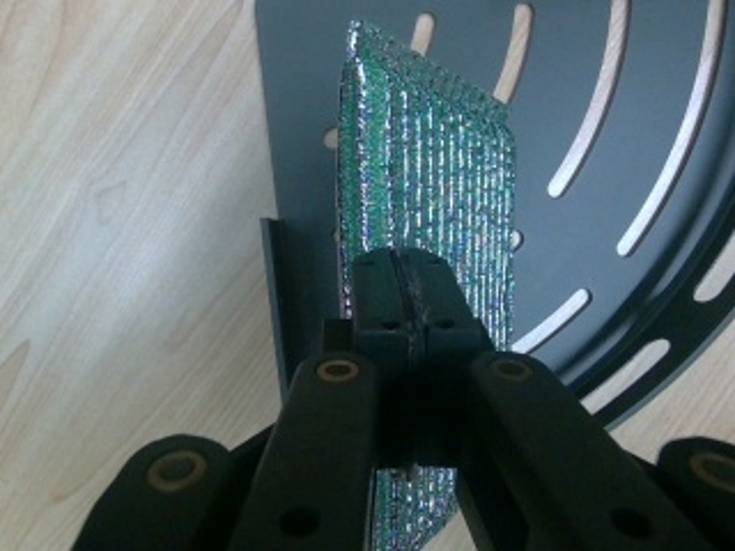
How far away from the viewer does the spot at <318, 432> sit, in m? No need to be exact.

Estimated at 0.06 m.

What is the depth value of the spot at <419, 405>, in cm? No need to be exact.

I'd estimate 8 cm.

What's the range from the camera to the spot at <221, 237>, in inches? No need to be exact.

Maybe 9 in.

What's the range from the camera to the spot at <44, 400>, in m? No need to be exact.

Close to 0.22 m.

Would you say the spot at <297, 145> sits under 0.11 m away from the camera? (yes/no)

no

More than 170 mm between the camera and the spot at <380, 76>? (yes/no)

no

